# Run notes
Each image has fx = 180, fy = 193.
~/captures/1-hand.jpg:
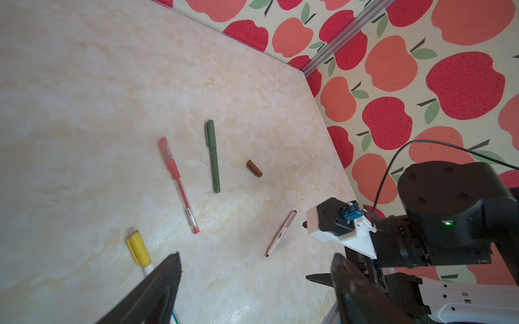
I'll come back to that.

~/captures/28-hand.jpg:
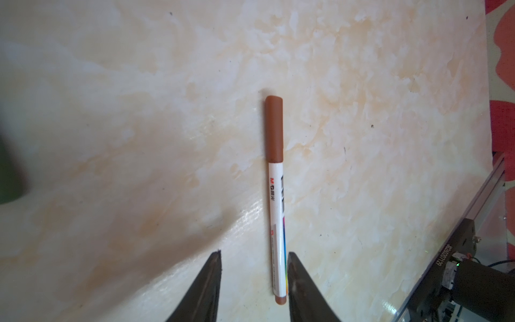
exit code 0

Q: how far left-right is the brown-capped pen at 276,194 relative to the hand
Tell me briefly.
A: Probably 1.6 centimeters to the right.
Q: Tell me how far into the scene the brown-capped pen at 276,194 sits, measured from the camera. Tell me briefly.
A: That's 12.9 centimeters.
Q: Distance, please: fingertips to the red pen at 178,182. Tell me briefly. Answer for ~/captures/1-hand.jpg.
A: 22.4 centimeters.
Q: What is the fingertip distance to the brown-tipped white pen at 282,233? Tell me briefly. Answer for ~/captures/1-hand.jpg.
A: roughly 30.2 centimeters
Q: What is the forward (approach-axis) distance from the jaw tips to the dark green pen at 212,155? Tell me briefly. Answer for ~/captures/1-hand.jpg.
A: 24.3 centimeters in the pointing direction.
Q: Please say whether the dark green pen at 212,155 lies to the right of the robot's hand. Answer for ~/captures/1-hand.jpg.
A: no
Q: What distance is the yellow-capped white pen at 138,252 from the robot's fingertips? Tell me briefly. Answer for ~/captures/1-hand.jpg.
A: Around 19.7 centimeters to the yellow-capped white pen at 138,252.
